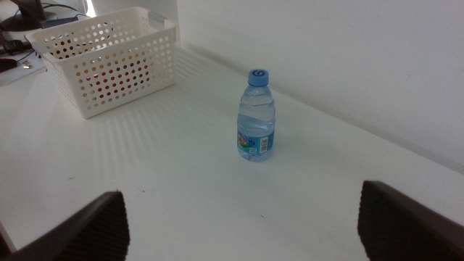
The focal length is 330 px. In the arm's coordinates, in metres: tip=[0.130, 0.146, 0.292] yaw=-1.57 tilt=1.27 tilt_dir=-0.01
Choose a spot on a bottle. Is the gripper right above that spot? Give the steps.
Bottle: at (257, 119)
Going straight down, the gripper lands: below the image
Gap right in the image ≈ 0.040 m
Gap up in the image ≈ 0.356 m
Image right, in the arm's axes = (cos(yaw), sin(yaw)) = (cos(-1.57), sin(-1.57)) = (0.001, -1.000)
Image up, in the arm's axes = (-sin(yaw), cos(yaw)) = (1.000, 0.001)
Move = gap right * image right + gap up * image up = 0.040 * (0.001, -1.000) + 0.356 * (1.000, 0.001) = (0.356, -0.040) m
Goal = tip + move = (0.130, 0.146) + (0.356, -0.040) = (0.486, 0.106) m
Length of the move = sqrt(0.356^2 + (-0.040)^2) = 0.358 m
Lined up (within 0.02 m)? 0.358 >= 0.02, so no
